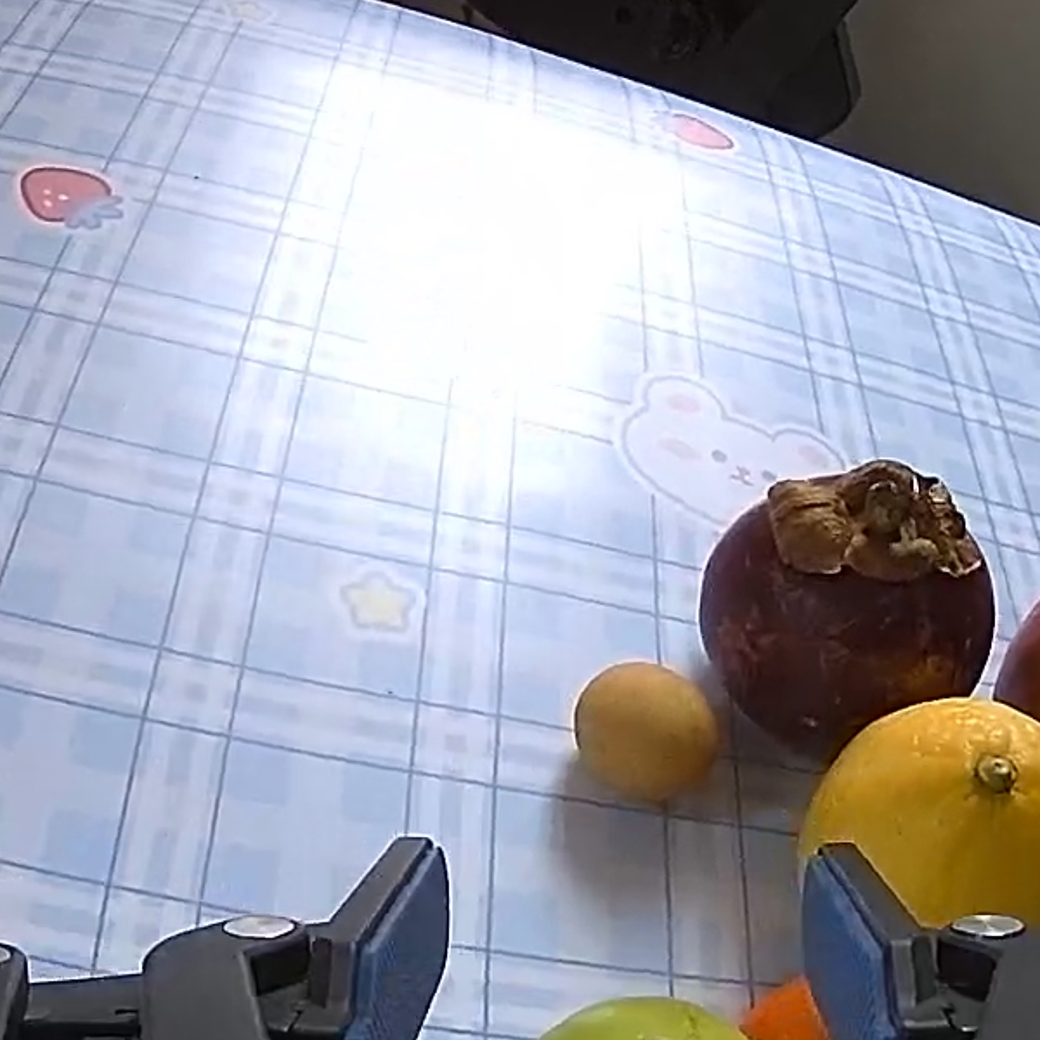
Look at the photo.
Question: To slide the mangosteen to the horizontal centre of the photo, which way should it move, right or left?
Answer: Left.

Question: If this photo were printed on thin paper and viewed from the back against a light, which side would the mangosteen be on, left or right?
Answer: Left.

